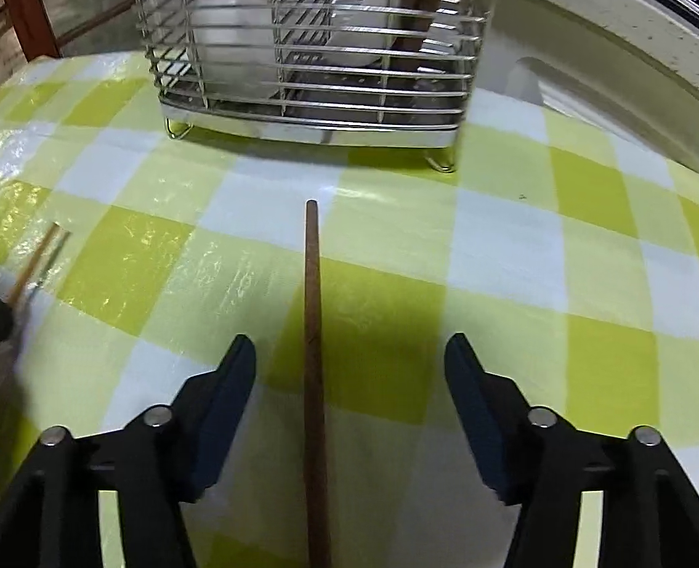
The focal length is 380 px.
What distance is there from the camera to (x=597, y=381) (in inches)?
5.14

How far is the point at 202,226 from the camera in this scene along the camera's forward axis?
0.531ft

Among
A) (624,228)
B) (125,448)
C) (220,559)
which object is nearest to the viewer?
(125,448)

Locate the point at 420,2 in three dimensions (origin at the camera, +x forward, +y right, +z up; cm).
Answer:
(11.7, 2.8, 10.9)

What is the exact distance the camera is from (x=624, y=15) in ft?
0.56

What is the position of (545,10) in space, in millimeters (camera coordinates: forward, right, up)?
(226, 168, 226)

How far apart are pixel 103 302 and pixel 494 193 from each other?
192 mm

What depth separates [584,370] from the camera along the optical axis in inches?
5.24

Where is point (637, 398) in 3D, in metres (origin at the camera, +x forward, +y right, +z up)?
(0.125, 0.125, -0.053)

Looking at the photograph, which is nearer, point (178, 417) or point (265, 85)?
point (178, 417)

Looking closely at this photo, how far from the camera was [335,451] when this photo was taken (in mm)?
119

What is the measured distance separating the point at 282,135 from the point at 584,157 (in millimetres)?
183

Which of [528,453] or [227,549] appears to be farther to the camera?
[227,549]

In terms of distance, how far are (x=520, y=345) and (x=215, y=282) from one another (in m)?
0.12

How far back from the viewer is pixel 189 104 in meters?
0.16

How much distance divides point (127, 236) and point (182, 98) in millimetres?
73

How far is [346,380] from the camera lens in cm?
13.2

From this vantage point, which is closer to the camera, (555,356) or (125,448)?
(125,448)

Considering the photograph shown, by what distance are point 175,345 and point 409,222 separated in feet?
0.37

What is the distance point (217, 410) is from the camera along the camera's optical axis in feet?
0.28

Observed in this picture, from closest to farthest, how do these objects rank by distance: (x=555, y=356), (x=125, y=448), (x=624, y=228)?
(x=125, y=448) → (x=555, y=356) → (x=624, y=228)

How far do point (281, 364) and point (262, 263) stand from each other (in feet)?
0.14

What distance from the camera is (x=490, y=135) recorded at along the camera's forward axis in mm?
199
